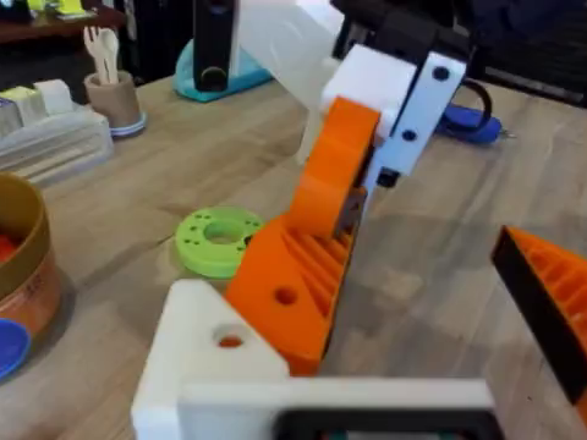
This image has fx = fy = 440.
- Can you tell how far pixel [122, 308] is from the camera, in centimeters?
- About 36.1 cm from the camera.
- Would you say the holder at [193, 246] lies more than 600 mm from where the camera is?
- no
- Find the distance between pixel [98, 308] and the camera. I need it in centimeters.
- I'd say 35.9 cm.
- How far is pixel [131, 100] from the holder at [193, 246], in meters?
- 0.281 m or so.
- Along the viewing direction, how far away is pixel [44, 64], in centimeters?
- About 263.0 cm from the camera.
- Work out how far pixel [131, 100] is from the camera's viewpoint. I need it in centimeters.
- About 58.0 cm from the camera.
